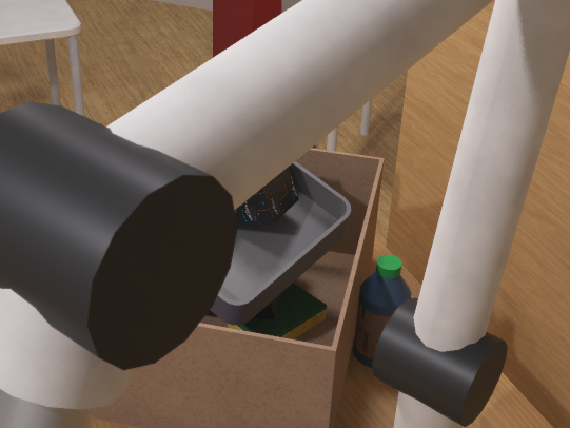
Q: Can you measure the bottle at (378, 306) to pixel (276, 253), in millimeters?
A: 147 millimetres
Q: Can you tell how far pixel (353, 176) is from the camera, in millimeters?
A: 1246 millimetres
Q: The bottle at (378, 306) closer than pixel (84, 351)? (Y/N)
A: N
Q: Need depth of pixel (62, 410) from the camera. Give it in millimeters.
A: 391 millimetres
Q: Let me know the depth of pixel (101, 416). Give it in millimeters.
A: 1031 millimetres
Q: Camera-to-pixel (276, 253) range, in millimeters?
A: 1123 millimetres
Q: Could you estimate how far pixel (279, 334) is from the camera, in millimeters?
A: 1129 millimetres
